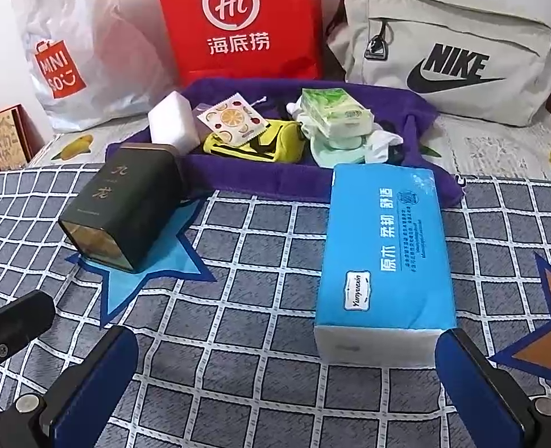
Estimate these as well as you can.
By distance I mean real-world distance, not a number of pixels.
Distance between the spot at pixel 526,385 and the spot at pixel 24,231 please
Just about 55.2 cm.
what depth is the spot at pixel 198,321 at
It's 26.5 cm away.
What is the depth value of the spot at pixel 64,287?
Somewhere near 29.8 cm.
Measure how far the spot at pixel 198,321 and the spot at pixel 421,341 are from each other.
About 16.7 cm apart.
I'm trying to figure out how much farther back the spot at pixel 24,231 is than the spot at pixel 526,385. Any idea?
Close to 19.2 cm.
